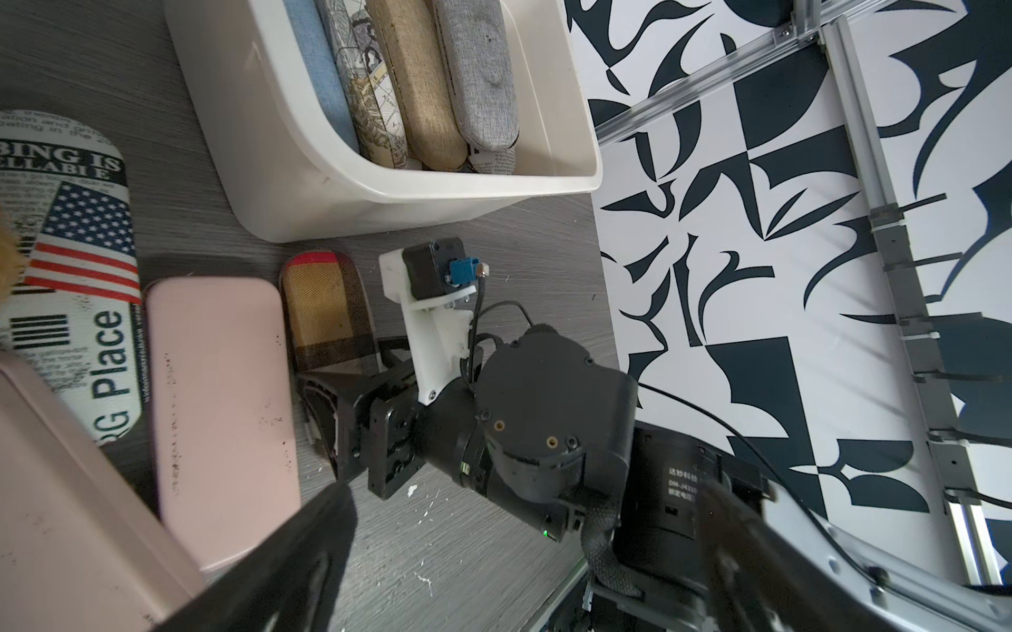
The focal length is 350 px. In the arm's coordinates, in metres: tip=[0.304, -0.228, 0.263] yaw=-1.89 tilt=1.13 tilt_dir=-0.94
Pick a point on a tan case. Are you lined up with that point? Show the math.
Tan case: at (223, 433)
Where the gripper would land, going straight down: (253, 472)
Error right in the picture ≈ -0.021 m
Error up in the picture ≈ 0.021 m
Picture right, in the arm's axes = (cos(yaw), sin(yaw)) = (cos(-1.89), sin(-1.89)) = (-0.314, -0.949)
Picture up, in the arm's axes = (-sin(yaw), cos(yaw)) = (0.949, -0.314)
Move = error right × picture right + error up × picture up = -0.021 × (-0.314, -0.949) + 0.021 × (0.949, -0.314) = (0.027, 0.013) m
Target = tip + move = (0.304, -0.228) + (0.027, 0.013) = (0.331, -0.215) m
Distance to move = √(0.027² + 0.013²) = 0.030 m
Lined up (within 0.02 m)? 0.030 ≥ 0.02, so no
